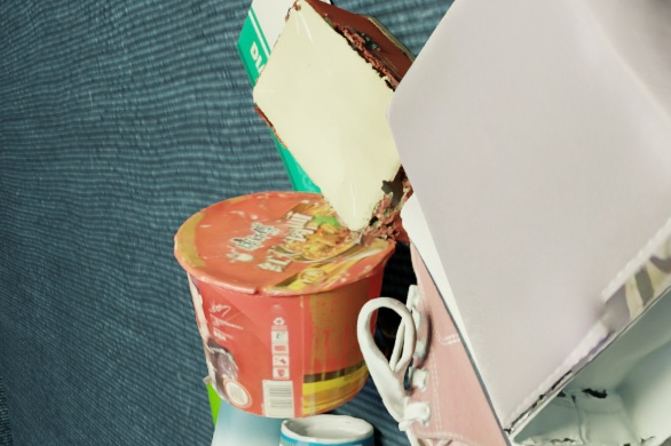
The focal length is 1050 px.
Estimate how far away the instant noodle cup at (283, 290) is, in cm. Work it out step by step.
Opposite edges: (283, 190), (283, 418)
Actual size ~ 15.1 cm
Apparent size = 418 - 190 = 228 px
Depth = focal length * actual size / apparent size = 1050 * 15.1 / 228 = 69.5 cm
